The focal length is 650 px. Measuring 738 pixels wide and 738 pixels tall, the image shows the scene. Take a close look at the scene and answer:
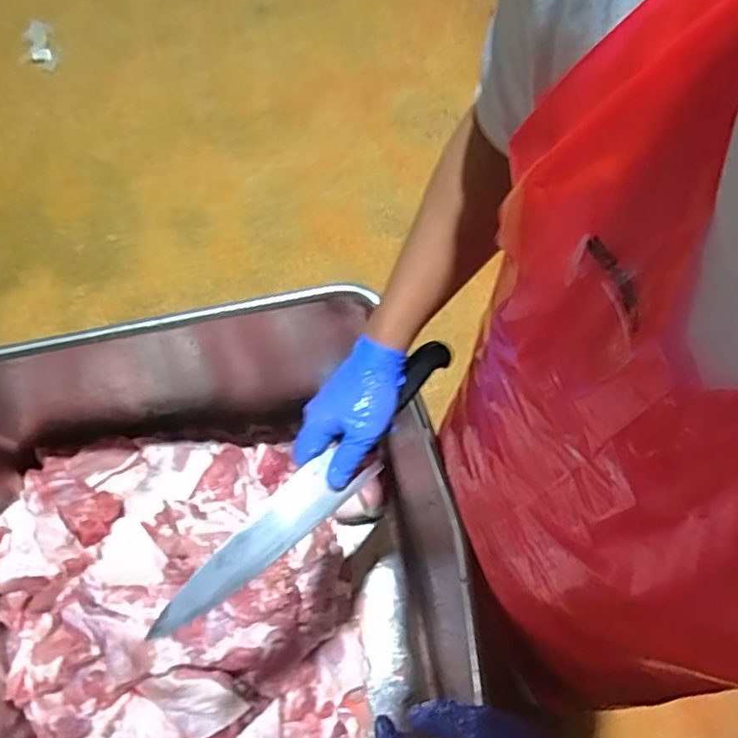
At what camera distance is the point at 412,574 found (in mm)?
1149

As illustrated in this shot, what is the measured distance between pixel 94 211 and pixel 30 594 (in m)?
0.999

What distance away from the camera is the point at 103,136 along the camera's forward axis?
1.699 meters

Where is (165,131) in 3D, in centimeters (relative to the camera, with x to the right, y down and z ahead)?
(-54.3, -63.3, 170.5)

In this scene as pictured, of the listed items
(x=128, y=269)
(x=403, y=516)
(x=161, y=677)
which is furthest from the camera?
(x=128, y=269)

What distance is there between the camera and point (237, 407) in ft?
3.711

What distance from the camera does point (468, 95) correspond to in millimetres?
1764

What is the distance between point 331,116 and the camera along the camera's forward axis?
67.33 inches

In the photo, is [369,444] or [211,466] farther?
[211,466]

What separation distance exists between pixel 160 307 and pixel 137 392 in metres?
0.572

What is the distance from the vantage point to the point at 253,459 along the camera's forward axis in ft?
3.818

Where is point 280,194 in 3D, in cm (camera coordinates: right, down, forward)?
(-22.5, -44.4, 164.0)

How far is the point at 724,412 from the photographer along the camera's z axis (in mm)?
232

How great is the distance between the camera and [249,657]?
3.019 ft

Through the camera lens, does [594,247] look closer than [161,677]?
Yes

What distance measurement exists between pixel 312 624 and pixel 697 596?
84.1cm

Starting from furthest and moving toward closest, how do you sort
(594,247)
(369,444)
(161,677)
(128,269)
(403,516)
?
(128,269) → (403,516) → (161,677) → (369,444) → (594,247)

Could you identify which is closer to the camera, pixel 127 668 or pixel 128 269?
pixel 127 668

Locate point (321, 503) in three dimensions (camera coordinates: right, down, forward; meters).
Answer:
(-0.043, 0.120, 0.581)

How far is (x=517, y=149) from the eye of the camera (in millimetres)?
291

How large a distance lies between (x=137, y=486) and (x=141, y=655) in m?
0.278

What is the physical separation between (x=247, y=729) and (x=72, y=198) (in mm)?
1313

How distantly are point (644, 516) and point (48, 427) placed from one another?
96.5 cm
